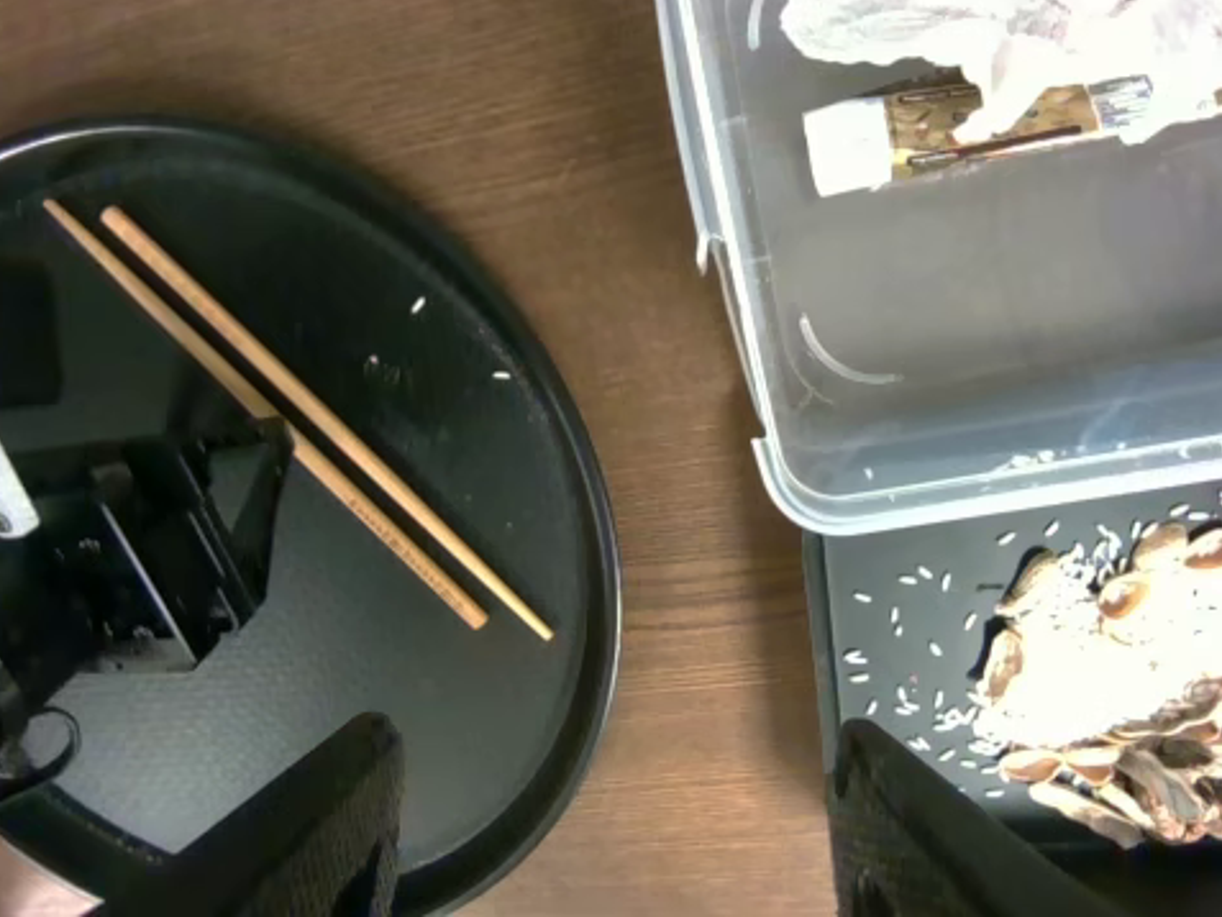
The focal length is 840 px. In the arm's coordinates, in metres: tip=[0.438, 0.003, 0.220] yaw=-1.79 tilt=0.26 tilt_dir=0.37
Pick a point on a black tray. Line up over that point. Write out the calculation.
Black tray: at (313, 252)
Going straight down, the gripper lands at: (700, 421)
Error right in the image ~ -0.148 m
Error up in the image ~ 0.062 m
Image right, in the arm's axes = (cos(yaw), sin(yaw)) = (cos(-1.79), sin(-1.79)) = (-0.217, -0.976)
Image up, in the arm's axes = (-sin(yaw), cos(yaw)) = (0.976, -0.217)
Move = error right * image right + error up * image up = -0.148 * (-0.217, -0.976) + 0.062 * (0.976, -0.217) = (0.093, 0.131) m
Target = tip + move = (0.438, 0.003) + (0.093, 0.131) = (0.531, 0.134) m
Length of the move = sqrt(0.093**2 + 0.131**2) = 0.161 m
Lined up before the move (within 0.02 m)? 0.161 >= 0.02, so no
